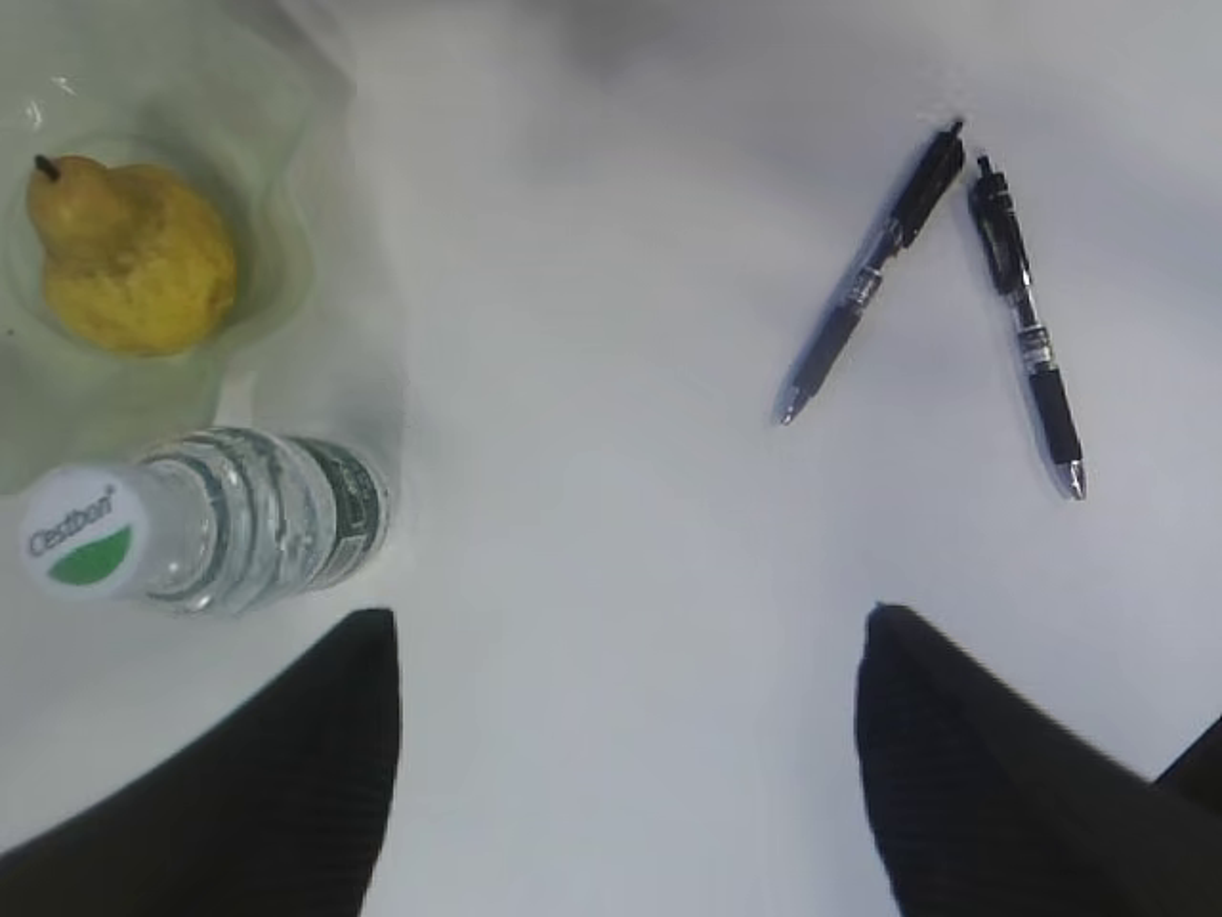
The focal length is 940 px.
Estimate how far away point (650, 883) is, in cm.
38.2
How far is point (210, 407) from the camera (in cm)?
40.1
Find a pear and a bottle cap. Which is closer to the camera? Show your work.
Pear: pixel (142, 262), depth ≈ 34.3 cm
Bottle cap: pixel (86, 516), depth ≈ 21.9 cm
Comparison: 21.9 < 34.3
Answer: bottle cap
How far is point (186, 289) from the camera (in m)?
0.353
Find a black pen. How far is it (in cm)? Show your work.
Location: (990, 199)
Endpoints: (978, 162), (1082, 498)
Size in pixels = √((1082 − 978)² + (498 − 162)²) = 352 px
True size ≈ 14.5 cm
Depth = focal length × true size / size in pixels = 940 × 14.5 / 352 = 38.7 cm
